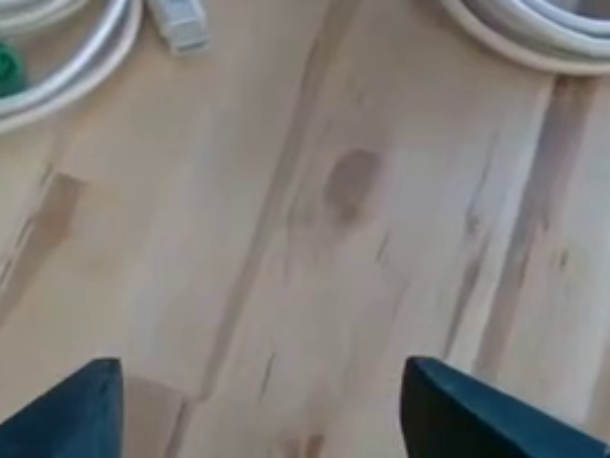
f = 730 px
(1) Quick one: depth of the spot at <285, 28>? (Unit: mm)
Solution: Approximately 316 millimetres
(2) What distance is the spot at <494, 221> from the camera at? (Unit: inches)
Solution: Approximately 11.9 inches
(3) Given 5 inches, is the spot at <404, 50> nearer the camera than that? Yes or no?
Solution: No
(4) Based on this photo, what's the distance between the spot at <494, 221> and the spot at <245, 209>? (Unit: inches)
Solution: Approximately 3.9 inches
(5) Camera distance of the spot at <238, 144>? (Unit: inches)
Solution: Approximately 11.7 inches
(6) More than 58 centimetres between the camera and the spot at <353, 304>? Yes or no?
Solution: No
